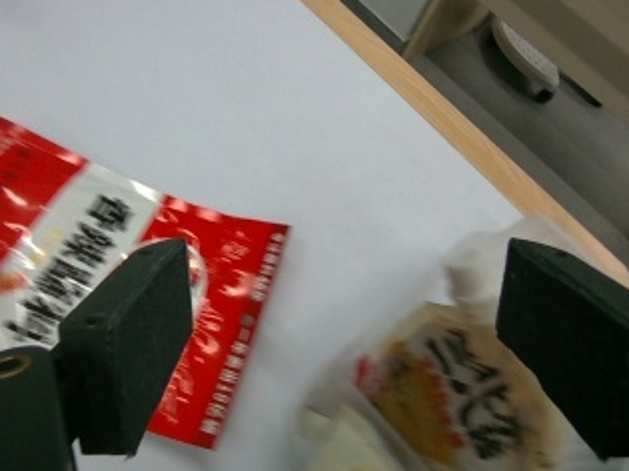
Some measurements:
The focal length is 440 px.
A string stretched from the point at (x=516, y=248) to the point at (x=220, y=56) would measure 40.0 cm.
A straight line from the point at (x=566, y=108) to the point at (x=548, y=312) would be 203.4 cm long.
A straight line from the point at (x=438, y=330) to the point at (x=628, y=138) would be 207.6 cm long.
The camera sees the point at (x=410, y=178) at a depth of 42.2 cm.
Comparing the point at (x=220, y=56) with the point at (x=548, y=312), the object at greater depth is the point at (x=220, y=56).
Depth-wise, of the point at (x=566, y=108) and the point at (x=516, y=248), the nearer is the point at (x=516, y=248).
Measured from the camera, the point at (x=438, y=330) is 21.6 cm away.
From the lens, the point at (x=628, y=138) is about 181.3 cm away.
